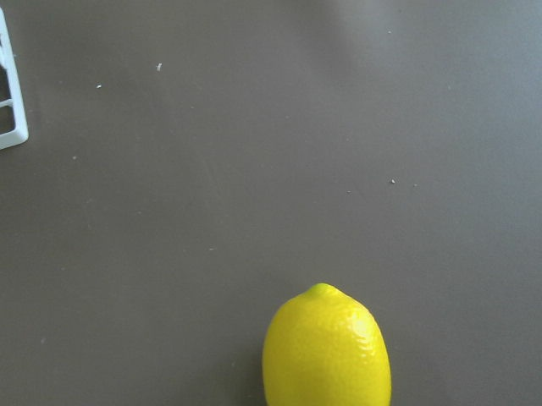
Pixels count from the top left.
If I drew a straight line from the surface at x=498, y=66 to the surface at x=442, y=139, how long would it be? About 3.6 in, straight-line.
Distance of the surface at x=403, y=78 from the lens? Approximately 12.5 in.
Determine whether the surface at x=370, y=66 or the surface at x=107, y=320 is closer to the camera. That's the surface at x=107, y=320.
Depth reading at the surface at x=498, y=66? 12.8 in, roughly.
What's the distance to the surface at x=173, y=205 from the camera position? Its depth is about 10.7 in.
distance from the surface at x=445, y=120 to the surface at x=403, y=78? Around 1.9 in, point to point.
